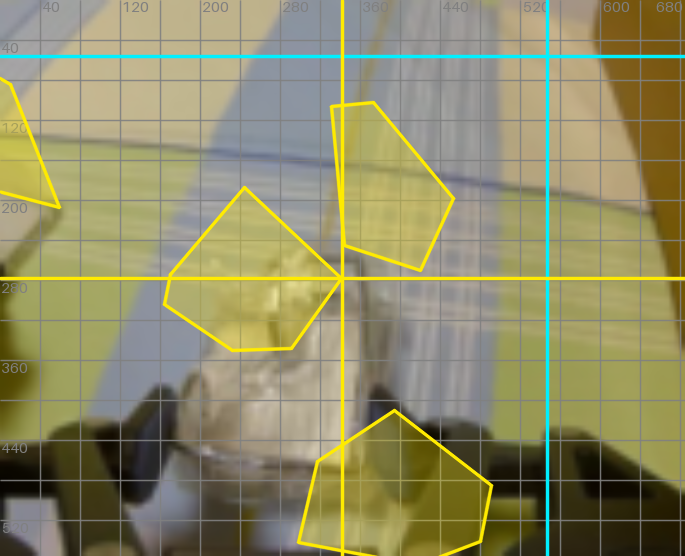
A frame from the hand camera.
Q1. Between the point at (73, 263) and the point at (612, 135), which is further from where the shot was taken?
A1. I'd go with the point at (612, 135).

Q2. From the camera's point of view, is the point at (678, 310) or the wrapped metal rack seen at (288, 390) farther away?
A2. Looks like the point at (678, 310).

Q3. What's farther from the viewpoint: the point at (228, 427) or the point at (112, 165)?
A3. The point at (112, 165).

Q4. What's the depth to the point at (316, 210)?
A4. I'd estimate 240 mm.

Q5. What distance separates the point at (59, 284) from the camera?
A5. Roughly 218 mm from the viewpoint.

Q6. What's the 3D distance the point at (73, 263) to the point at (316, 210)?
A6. They're about 112 mm apart.

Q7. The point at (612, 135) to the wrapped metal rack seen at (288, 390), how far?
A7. 238 mm

